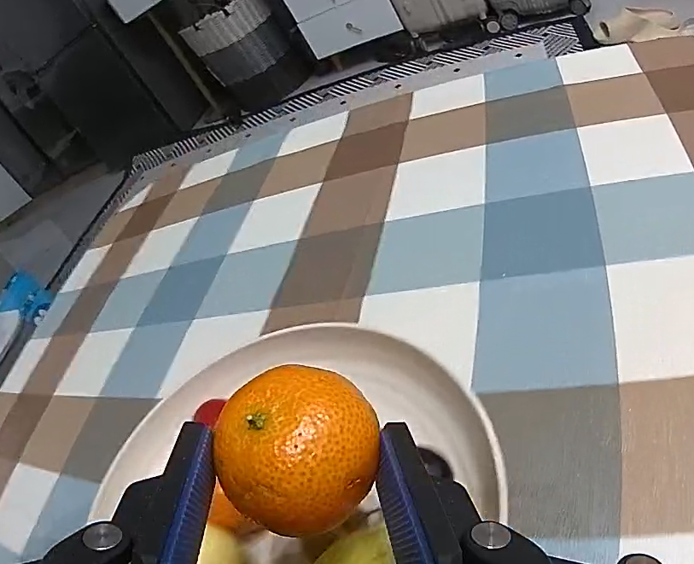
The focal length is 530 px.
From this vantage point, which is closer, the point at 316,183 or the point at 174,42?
the point at 316,183

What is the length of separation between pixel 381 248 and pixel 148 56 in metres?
2.341

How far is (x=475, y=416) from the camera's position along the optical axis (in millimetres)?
201

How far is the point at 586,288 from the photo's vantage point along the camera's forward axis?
25.6cm

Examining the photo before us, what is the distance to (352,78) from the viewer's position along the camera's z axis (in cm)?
202.9

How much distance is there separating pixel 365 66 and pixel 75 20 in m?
1.363

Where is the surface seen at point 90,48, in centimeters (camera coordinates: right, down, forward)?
(-118.9, -113.8, 210.0)

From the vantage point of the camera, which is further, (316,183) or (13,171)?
(13,171)

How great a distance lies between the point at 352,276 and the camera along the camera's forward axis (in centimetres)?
34.8

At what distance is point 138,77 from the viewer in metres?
2.200

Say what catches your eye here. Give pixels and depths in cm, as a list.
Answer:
- round orange tangerine [297,460]: 11.2 cm

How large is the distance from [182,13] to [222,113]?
532 millimetres

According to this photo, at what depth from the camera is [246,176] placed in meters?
0.541

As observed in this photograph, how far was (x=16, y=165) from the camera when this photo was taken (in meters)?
2.985

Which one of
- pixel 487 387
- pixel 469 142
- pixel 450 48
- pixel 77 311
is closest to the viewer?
pixel 487 387

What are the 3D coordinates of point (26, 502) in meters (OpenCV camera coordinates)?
(-0.245, 0.170, 0.322)

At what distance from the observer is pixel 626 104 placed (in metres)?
0.346

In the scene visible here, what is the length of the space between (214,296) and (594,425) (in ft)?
0.970
